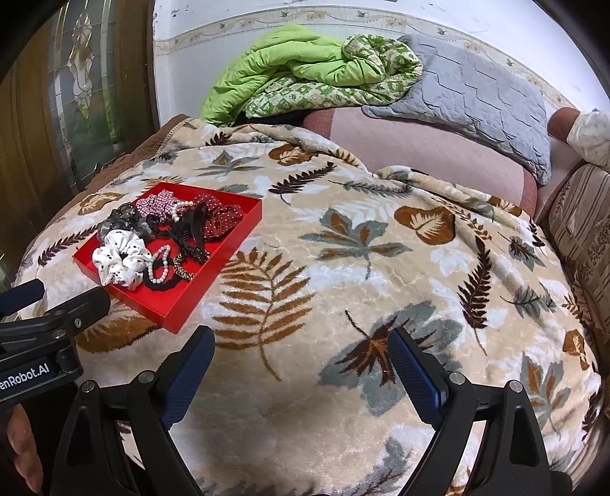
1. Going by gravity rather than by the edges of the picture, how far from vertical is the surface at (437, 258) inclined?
approx. 90°
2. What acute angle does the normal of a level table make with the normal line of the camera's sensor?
approx. 49°
